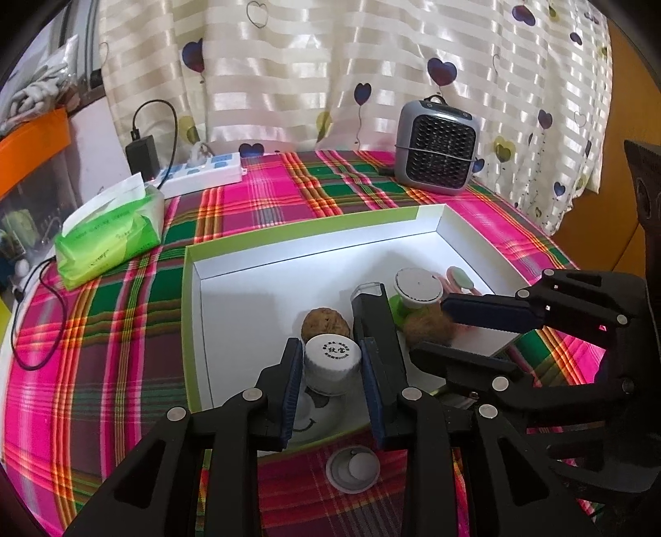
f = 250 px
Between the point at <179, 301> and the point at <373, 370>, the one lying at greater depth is the point at <179, 301>.
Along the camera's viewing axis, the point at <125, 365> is 12.8 centimeters out.
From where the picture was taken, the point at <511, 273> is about 17.6 centimeters away.
